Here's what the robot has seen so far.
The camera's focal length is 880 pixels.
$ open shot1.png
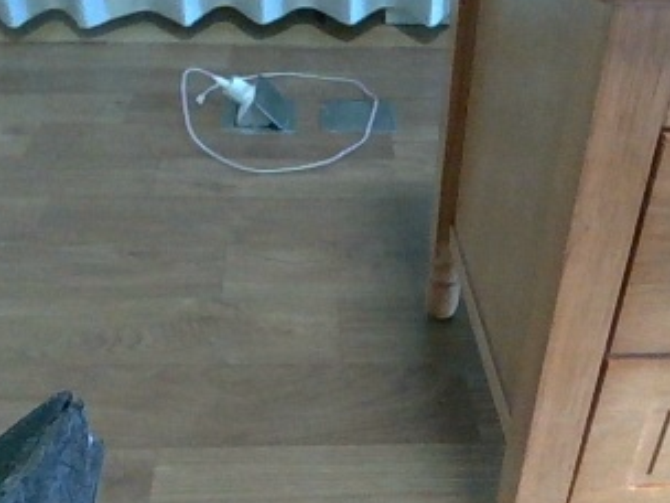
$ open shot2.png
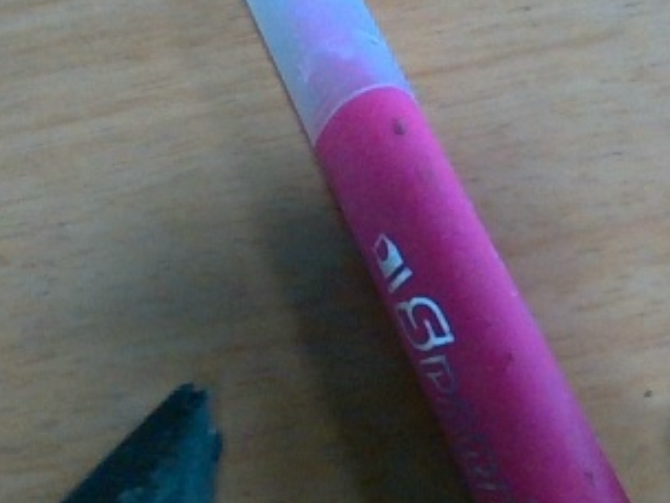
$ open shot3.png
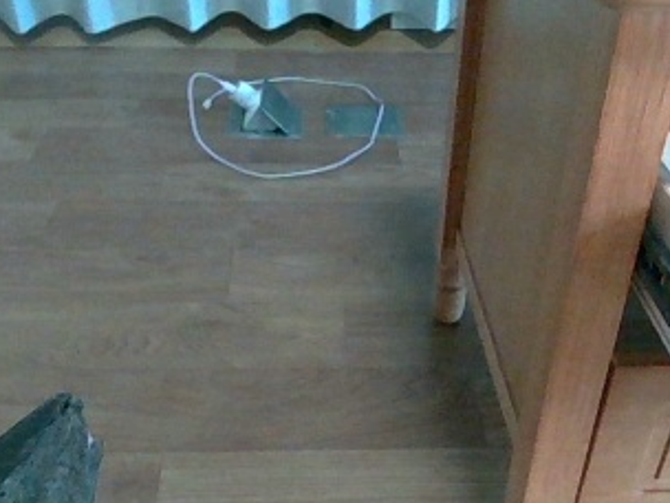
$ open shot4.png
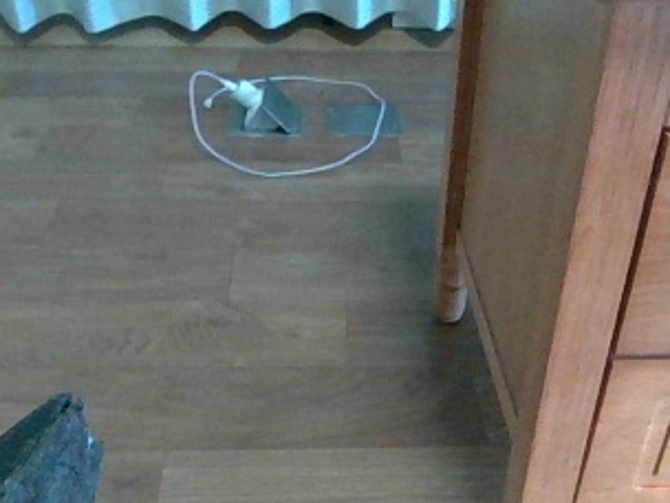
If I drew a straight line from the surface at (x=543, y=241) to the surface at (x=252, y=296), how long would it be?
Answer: Approx. 20.8 in.
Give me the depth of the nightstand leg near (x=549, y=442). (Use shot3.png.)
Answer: Approx. 22.0 in.
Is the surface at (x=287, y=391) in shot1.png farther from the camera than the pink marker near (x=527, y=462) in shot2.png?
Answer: Yes.
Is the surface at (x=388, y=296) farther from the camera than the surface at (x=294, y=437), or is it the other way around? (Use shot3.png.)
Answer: The surface at (x=388, y=296).
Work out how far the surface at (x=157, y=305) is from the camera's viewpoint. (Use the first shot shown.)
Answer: Approx. 39.3 in.
